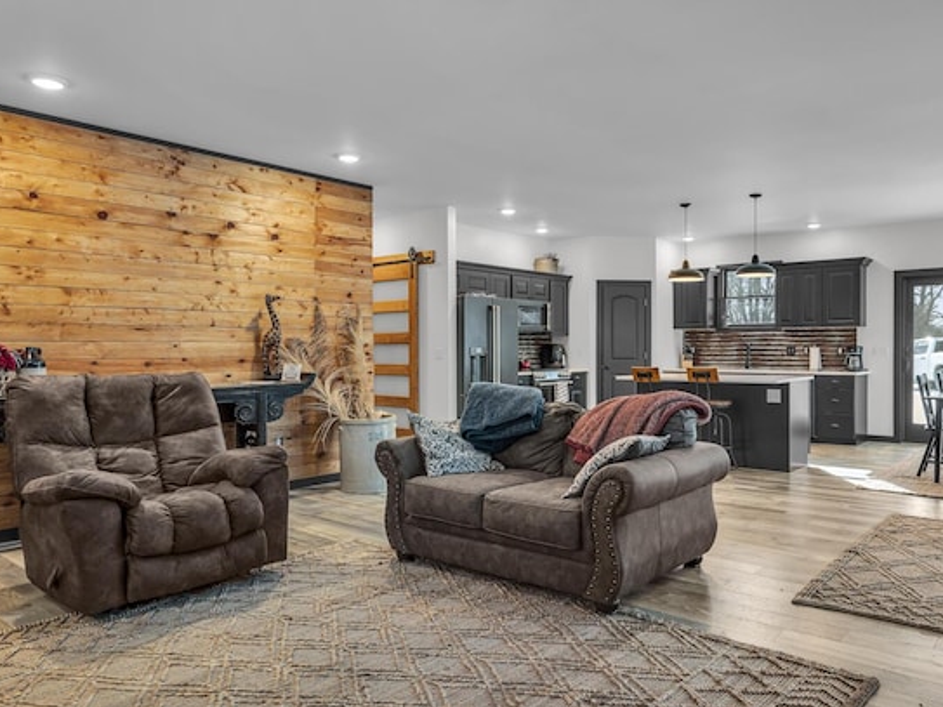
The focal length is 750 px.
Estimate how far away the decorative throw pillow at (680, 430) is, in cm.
389.6
